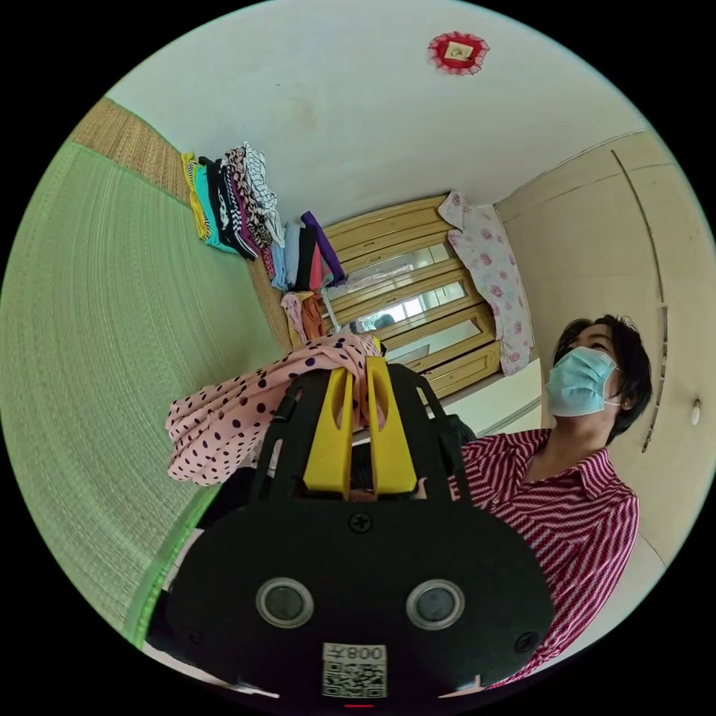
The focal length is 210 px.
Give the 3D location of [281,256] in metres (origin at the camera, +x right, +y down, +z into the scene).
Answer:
(-0.495, -0.661, 1.142)

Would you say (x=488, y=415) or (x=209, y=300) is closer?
(x=209, y=300)

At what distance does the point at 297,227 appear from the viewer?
116.5 cm

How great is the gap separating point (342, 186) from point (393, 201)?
66.2 cm

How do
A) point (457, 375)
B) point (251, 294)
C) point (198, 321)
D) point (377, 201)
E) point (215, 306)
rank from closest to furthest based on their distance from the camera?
point (198, 321)
point (215, 306)
point (251, 294)
point (377, 201)
point (457, 375)

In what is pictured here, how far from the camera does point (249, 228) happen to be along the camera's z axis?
571 millimetres

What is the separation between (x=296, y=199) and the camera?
1.097m

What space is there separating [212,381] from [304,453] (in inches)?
20.59

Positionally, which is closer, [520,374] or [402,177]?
[402,177]

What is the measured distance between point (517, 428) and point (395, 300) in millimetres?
2195

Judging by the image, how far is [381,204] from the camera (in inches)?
61.98

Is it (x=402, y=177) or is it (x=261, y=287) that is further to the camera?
(x=402, y=177)

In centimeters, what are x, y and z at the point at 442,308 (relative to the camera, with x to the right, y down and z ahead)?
(76.2, -51.9, 183.4)

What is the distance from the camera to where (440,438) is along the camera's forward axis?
0.076 m

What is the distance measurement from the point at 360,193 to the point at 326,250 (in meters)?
0.569

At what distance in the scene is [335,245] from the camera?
165.7cm

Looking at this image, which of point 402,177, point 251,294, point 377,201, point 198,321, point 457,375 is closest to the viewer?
point 198,321

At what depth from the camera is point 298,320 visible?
136.8 cm

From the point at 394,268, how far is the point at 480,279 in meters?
0.821

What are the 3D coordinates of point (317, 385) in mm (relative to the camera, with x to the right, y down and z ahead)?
(-21, 11, 99)

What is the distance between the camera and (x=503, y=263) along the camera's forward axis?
166.8 centimetres

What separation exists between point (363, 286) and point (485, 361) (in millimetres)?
1408

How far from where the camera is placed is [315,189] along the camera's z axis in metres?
1.067
